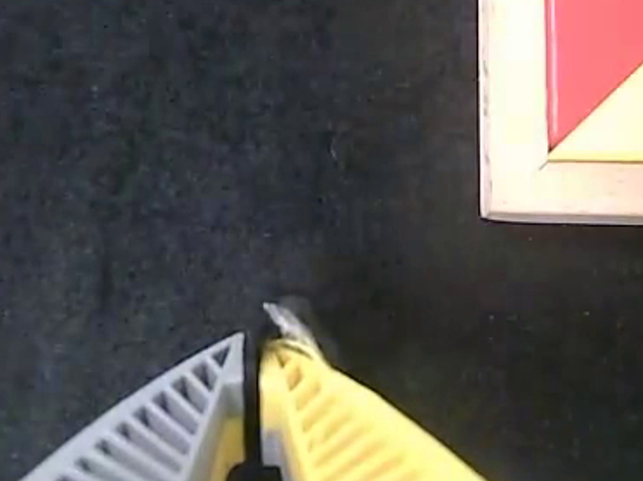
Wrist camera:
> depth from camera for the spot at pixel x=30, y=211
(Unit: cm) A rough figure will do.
14
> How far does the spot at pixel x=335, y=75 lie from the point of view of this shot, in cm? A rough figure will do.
14
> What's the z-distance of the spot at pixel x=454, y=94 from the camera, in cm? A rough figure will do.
14
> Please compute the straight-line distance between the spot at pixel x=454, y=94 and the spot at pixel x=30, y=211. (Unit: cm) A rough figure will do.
8
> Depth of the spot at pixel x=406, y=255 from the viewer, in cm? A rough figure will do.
14
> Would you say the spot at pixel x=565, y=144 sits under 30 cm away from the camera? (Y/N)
Y
